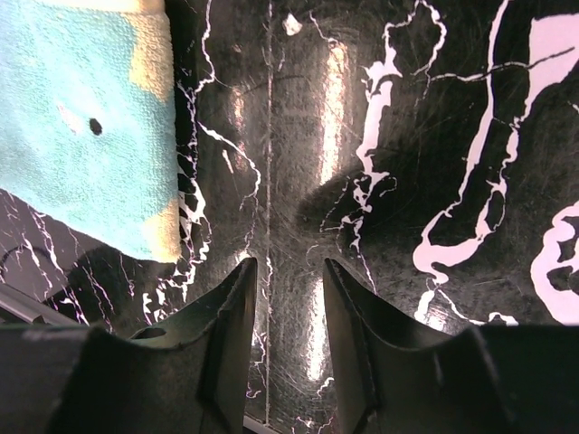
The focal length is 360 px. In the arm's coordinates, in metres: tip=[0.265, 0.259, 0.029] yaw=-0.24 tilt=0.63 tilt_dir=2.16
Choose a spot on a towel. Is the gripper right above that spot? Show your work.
Towel: at (89, 153)
Spot straight below the gripper: (309, 245)
Error right in the image ≈ -0.113 m
Error up in the image ≈ 0.036 m
Image right, in the arm's axes = (cos(yaw), sin(yaw)) = (cos(-0.24), sin(-0.24)) = (0.971, -0.238)
Image up, in the arm's axes = (-sin(yaw), cos(yaw)) = (0.238, 0.971)
Move = error right × image right + error up × image up = -0.113 × (0.971, -0.238) + 0.036 × (0.238, 0.971) = (-0.101, 0.062) m
New position = tip + move = (0.265, 0.259) + (-0.101, 0.062) = (0.164, 0.321) m
Length of the move = √((-0.101)² + 0.062²) = 0.119 m
Lined up (within 0.02 m)? 0.119 ≥ 0.02, so no
